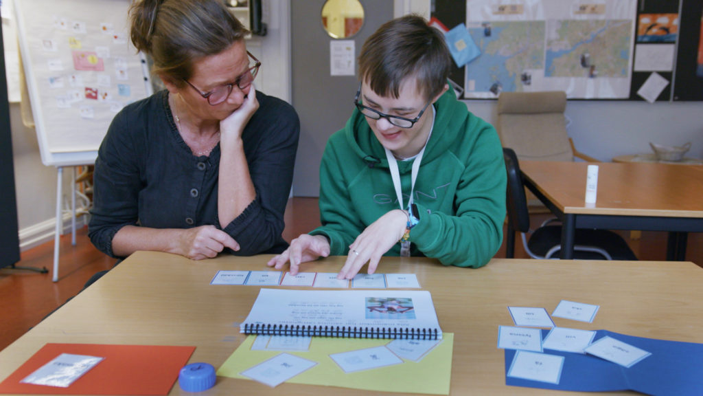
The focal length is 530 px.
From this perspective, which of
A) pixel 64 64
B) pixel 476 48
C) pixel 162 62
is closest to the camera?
pixel 162 62

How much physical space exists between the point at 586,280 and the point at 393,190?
0.54 meters

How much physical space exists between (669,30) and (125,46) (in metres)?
4.39

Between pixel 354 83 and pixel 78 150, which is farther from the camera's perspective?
pixel 354 83

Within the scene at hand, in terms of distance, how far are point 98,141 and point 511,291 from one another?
113 inches

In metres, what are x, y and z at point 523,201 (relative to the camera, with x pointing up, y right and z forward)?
(-0.01, 0.75, 2.31)

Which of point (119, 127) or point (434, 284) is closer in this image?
point (434, 284)

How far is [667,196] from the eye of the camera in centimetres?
208

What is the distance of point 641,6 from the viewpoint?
4.59m

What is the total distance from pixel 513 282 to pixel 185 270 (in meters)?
0.72

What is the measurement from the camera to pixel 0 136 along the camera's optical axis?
272cm

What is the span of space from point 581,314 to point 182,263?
2.82 feet

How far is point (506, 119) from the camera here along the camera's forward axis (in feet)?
15.3

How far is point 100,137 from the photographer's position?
125 inches

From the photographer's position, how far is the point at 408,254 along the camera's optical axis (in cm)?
144

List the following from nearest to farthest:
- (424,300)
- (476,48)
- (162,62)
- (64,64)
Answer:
(424,300) → (162,62) → (64,64) → (476,48)

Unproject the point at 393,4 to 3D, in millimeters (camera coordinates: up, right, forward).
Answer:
(1816, 390, 4969)

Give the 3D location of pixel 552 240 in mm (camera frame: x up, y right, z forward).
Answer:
(-189, 902, 2367)

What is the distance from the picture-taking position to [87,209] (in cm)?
391

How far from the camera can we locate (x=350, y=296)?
3.34 feet

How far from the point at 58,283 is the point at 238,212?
2.07m

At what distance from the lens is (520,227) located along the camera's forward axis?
2.35 m

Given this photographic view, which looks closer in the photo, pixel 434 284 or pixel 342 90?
pixel 434 284
